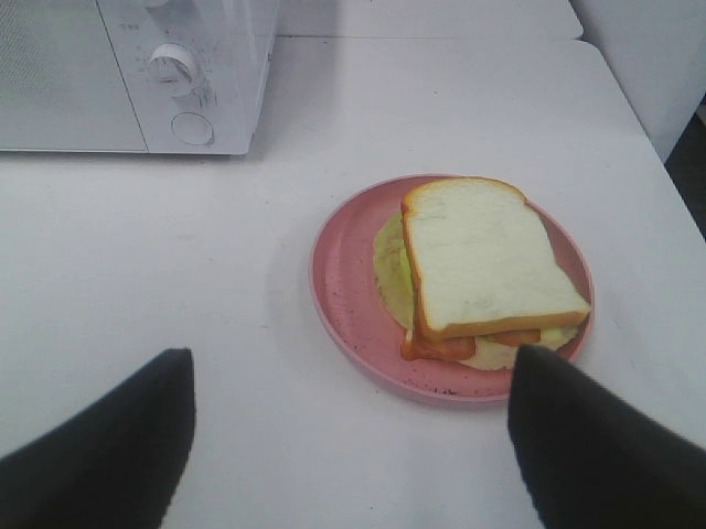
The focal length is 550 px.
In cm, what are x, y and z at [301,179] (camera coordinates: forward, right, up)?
(52.2, -4.8, 6.1)

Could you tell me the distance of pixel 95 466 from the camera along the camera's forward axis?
0.07m

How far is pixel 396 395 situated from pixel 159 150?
314mm

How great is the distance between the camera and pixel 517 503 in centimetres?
33.6

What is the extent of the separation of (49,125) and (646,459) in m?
0.54

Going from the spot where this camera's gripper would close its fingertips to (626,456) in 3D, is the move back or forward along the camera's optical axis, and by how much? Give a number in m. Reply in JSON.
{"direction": "back", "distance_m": 0.043}

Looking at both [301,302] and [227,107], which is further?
[227,107]

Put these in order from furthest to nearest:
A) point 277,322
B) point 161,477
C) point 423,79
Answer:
point 423,79, point 277,322, point 161,477

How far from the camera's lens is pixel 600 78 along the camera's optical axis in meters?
0.64

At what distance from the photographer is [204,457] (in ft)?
1.16

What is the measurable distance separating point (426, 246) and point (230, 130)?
0.22 m

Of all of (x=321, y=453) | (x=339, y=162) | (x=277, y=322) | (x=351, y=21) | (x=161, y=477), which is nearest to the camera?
(x=161, y=477)

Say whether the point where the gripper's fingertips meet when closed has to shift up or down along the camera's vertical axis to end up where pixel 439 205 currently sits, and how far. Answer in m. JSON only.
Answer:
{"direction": "up", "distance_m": 0.060}

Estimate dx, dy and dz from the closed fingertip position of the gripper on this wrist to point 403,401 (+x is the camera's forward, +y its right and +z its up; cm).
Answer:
(25.7, 3.4, -7.7)

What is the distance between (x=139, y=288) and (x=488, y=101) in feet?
1.33

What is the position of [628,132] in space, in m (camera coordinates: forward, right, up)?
(0.574, 0.285, 0.114)

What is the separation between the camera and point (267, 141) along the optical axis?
1.827 feet

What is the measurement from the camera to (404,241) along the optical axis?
0.41 meters

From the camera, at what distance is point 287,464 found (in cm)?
35.0

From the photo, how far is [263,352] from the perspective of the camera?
1.317 feet

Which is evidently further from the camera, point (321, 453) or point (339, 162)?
point (339, 162)

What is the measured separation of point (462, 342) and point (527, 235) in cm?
9.8

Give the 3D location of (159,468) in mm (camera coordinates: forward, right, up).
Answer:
(100, -35, -40)

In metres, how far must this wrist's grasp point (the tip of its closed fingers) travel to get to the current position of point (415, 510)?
0.25

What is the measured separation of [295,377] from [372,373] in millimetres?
58

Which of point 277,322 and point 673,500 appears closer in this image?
point 673,500

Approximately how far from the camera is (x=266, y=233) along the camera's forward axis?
0.48 metres
